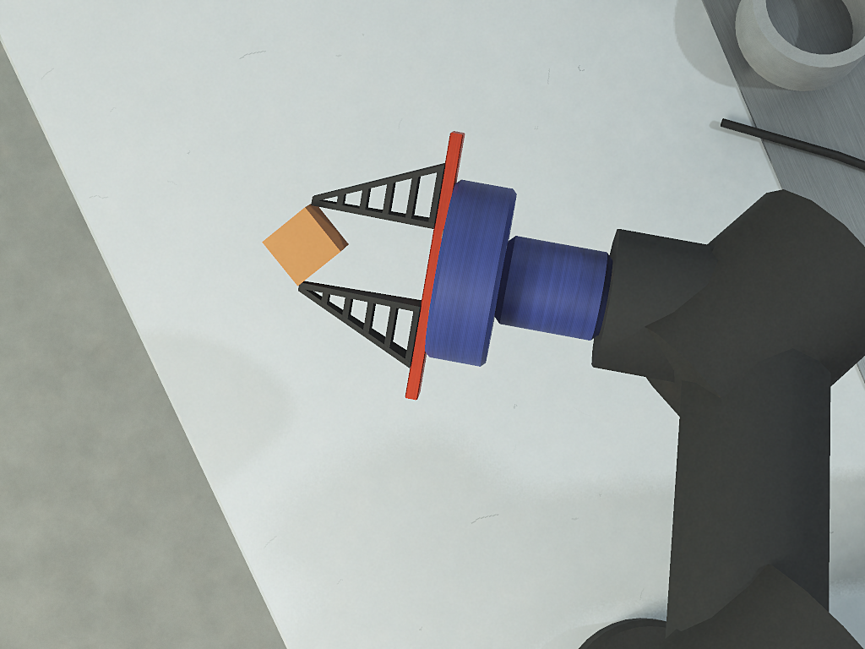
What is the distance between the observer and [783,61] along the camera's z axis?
94.7 centimetres

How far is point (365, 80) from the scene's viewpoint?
38.57 inches

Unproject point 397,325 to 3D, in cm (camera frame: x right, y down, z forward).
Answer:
(-2.4, 0.1, 95.0)

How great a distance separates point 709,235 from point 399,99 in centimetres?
23.7

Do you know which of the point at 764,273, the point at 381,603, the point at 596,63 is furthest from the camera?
the point at 596,63

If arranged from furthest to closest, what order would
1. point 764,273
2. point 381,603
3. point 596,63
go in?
point 596,63, point 381,603, point 764,273

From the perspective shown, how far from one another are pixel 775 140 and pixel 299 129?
0.334 metres

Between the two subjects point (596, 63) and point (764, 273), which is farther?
point (596, 63)

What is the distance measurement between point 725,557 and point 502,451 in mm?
394

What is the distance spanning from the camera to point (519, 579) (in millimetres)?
924

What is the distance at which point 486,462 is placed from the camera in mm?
936

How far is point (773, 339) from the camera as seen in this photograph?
1.932 ft

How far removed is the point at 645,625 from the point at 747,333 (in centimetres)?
35.3

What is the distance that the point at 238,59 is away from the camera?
0.980m

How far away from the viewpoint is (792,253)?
598mm

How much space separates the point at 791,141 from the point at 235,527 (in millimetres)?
467

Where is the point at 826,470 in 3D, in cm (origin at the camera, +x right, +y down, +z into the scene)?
(16.5, 6.1, 58.2)

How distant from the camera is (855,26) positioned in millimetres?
989

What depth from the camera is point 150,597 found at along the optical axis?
1592 millimetres

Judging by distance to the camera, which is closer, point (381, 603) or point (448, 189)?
point (448, 189)

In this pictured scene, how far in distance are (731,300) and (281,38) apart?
0.493 meters

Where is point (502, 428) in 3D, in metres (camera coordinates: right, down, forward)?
(0.047, 0.070, 0.941)

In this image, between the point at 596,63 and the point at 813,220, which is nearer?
the point at 813,220
